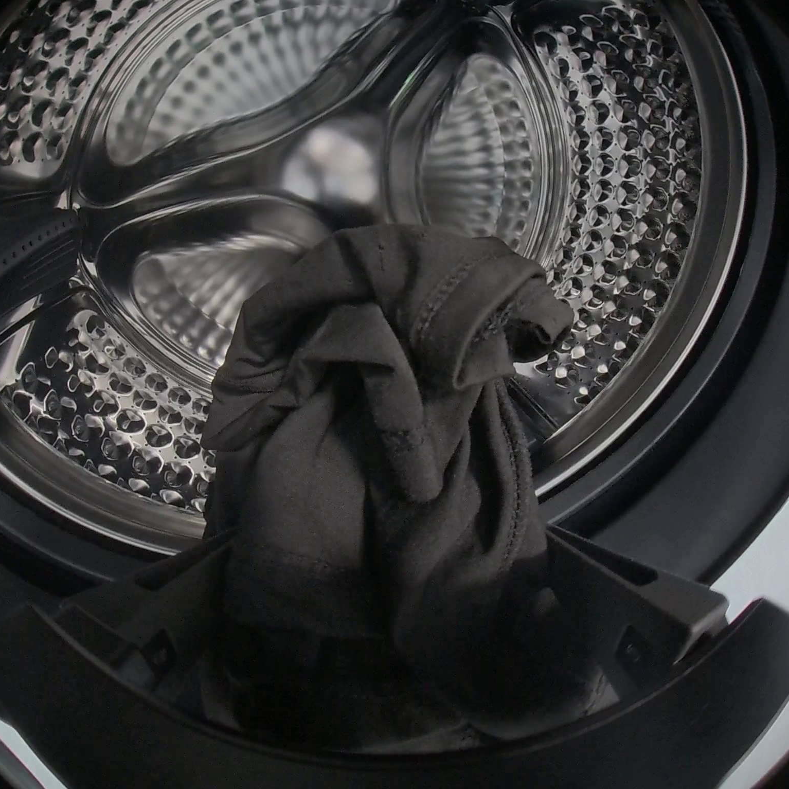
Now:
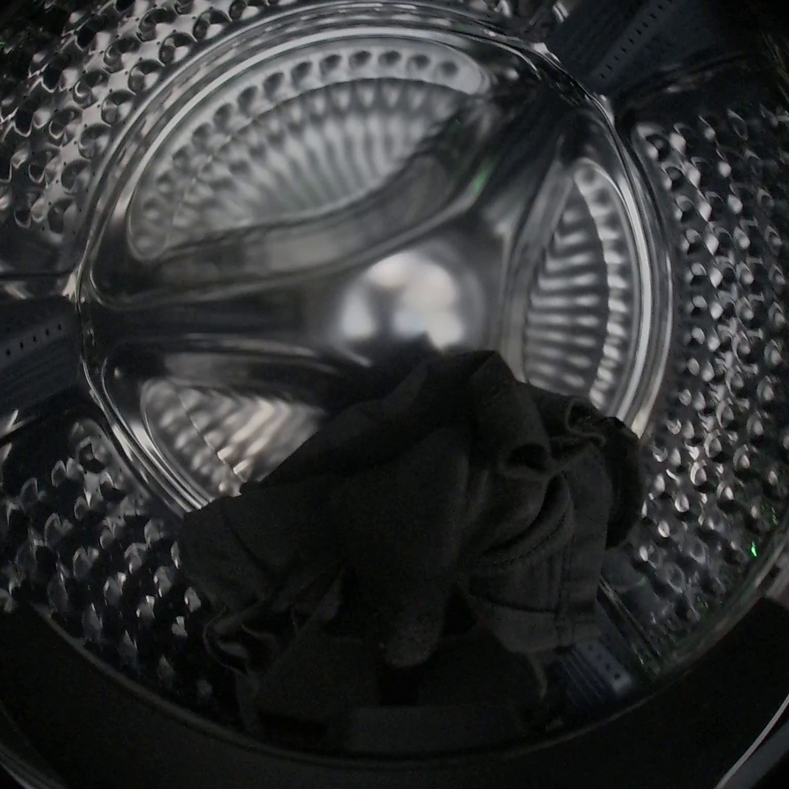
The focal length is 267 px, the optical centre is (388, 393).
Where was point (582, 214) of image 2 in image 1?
[475, 91]
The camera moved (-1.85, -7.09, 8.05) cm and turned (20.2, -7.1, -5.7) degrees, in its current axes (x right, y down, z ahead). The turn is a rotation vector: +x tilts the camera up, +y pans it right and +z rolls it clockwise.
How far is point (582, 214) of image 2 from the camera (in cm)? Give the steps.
Match in image 1: (475, 91)
Lens distortion: too large to triangulate
Depth ≈ 15.8 cm
